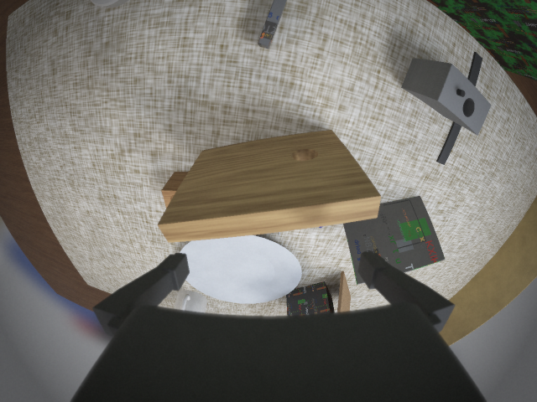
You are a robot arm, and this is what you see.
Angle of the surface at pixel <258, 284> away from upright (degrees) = 88
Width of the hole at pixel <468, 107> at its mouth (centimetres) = 2
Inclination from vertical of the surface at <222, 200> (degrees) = 0
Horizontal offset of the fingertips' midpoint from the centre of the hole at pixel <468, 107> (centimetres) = 25
